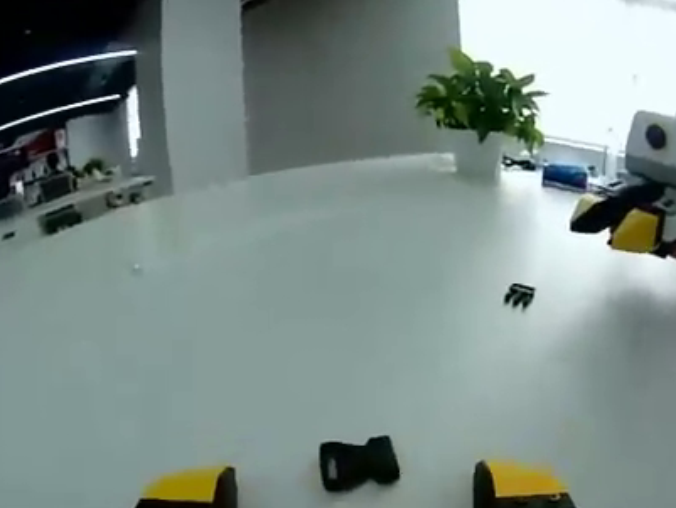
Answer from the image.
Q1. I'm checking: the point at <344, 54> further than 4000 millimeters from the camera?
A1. No.

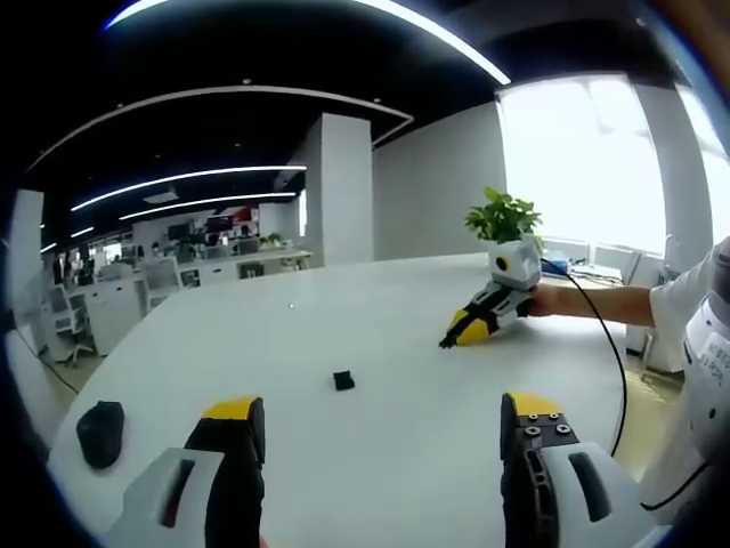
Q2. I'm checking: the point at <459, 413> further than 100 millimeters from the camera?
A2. Yes.

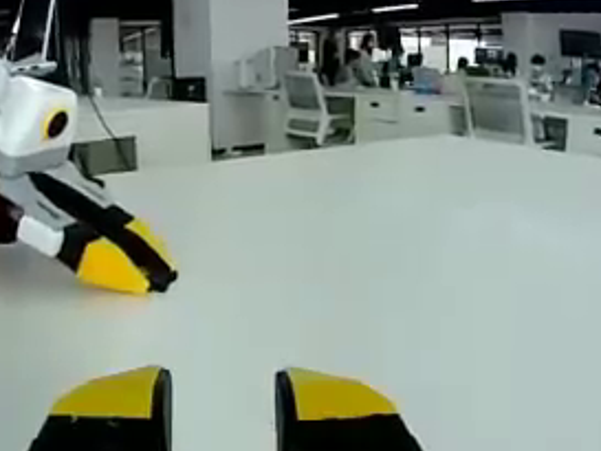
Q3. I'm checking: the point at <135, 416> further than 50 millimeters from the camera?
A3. Yes.

